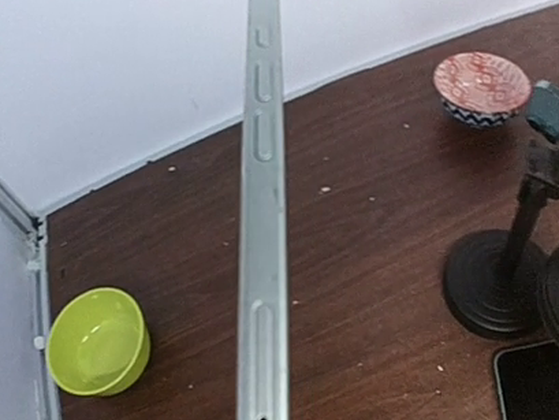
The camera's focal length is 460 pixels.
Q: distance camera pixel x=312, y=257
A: Roughly 18.5 inches from the viewpoint.
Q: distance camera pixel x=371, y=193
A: Roughly 19.8 inches from the viewpoint.
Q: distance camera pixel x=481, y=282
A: Roughly 15.5 inches from the viewpoint.
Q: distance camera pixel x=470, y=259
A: Roughly 16.2 inches from the viewpoint.
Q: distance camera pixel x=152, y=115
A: Roughly 24.1 inches from the viewpoint.
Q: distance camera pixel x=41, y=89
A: Roughly 20.5 inches from the viewpoint.
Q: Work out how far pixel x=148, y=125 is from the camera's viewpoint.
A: Pixel x=148, y=125 sits about 24.4 inches away.
